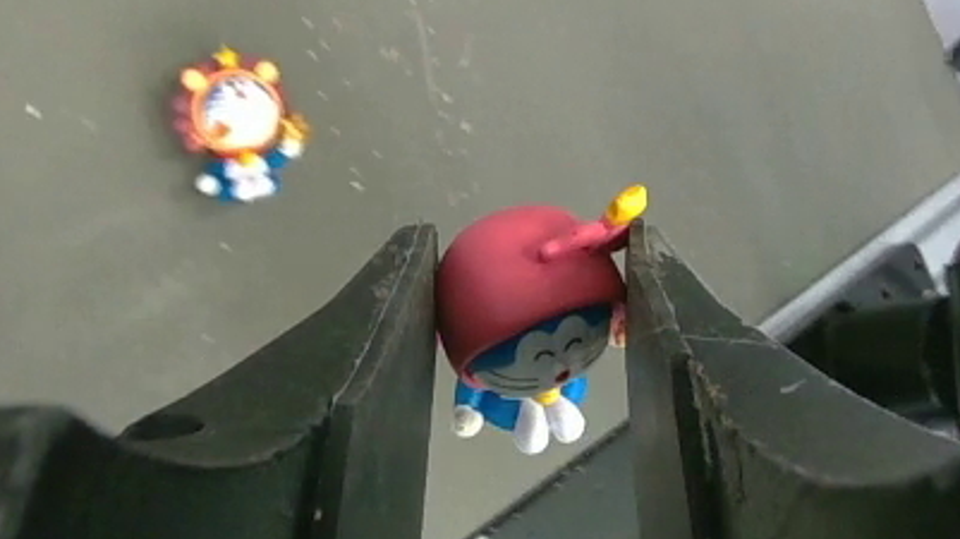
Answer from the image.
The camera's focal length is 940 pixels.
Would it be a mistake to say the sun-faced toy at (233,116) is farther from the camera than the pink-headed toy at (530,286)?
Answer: No.
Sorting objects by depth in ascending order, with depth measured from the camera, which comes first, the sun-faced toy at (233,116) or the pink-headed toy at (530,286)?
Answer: The pink-headed toy.
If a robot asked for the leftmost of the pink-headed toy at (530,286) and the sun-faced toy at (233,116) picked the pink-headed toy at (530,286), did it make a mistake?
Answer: Yes.
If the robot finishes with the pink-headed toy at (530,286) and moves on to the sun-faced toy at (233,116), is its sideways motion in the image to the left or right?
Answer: Left.
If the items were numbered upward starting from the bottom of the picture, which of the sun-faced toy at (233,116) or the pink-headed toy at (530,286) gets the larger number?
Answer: The sun-faced toy.
